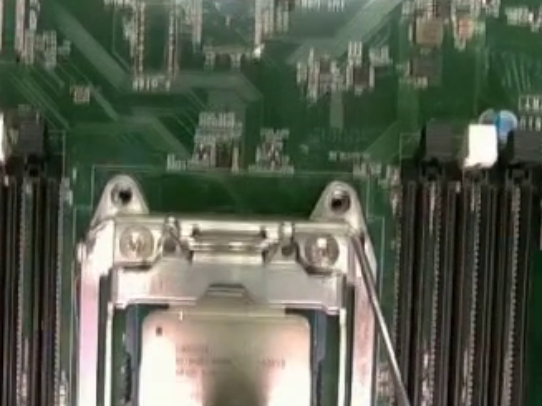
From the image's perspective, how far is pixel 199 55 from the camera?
0.169 metres

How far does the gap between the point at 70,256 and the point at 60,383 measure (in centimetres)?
3.3

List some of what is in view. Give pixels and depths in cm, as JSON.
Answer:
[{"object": "silver cpu cover", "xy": [106, 355], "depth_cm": 16.6}]

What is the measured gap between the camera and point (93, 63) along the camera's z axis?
166mm

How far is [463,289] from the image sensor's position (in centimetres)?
17.2

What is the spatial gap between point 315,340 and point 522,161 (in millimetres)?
65

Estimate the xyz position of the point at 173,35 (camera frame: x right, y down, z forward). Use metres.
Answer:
(-0.025, -0.043, 0.168)

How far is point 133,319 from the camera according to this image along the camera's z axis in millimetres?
164

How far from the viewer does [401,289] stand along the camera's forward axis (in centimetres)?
17.2

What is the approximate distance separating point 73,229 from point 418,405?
0.328ft

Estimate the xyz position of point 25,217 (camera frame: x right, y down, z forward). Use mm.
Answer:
(-63, 4, 163)

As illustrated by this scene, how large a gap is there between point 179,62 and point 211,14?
0.049 ft

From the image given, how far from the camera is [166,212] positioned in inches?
6.60

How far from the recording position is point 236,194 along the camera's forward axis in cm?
17.0

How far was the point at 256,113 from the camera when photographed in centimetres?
17.0
